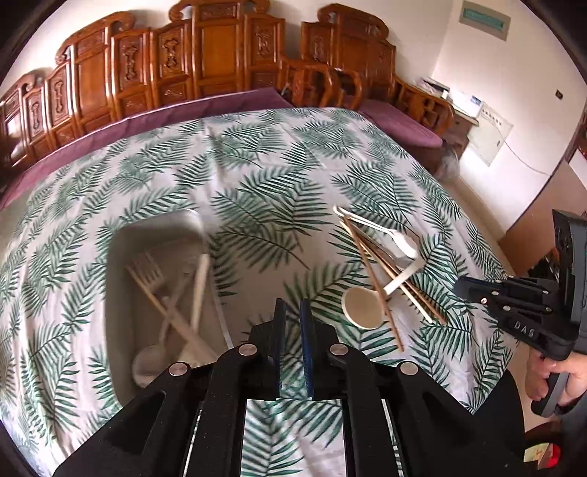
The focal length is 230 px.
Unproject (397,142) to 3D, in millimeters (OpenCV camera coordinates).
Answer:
(468, -481, 852)

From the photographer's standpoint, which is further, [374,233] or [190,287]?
[374,233]

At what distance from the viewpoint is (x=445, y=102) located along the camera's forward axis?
846 millimetres

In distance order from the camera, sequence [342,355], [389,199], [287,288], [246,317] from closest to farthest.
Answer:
[342,355], [246,317], [287,288], [389,199]

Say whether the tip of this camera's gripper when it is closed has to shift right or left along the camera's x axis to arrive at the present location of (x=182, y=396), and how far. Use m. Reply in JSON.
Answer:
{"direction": "left", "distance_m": 0.035}

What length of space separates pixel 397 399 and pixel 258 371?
5.0cm

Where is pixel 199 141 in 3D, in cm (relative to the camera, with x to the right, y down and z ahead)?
(-20.5, -23.5, 42.1)

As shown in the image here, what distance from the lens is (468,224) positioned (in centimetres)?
38.8

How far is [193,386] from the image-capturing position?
63 mm

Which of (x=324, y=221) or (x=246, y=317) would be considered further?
(x=324, y=221)

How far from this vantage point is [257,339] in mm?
90

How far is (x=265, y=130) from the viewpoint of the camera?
1.557 ft

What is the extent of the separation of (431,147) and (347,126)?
727mm

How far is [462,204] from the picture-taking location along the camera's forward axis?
4.395 ft

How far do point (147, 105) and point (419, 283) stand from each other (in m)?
1.320

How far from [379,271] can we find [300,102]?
34.68 inches

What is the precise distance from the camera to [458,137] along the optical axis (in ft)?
3.828

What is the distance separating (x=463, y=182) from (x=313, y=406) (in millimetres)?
1941

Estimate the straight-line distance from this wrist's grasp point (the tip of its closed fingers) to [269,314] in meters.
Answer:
0.114

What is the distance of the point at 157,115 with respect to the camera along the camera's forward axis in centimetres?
75.3

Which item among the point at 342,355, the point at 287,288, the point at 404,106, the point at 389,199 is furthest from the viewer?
the point at 404,106

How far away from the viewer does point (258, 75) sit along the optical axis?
3.016 ft

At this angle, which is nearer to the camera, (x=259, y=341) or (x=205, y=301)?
(x=259, y=341)

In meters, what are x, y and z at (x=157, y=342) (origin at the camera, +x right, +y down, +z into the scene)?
(-0.147, 0.099, 0.196)

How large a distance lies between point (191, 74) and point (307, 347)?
1260mm

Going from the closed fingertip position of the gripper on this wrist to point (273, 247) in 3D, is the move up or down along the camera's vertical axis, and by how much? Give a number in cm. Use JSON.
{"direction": "up", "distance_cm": 3.7}

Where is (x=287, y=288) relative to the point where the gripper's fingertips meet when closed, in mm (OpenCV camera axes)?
(-7, 10, 127)
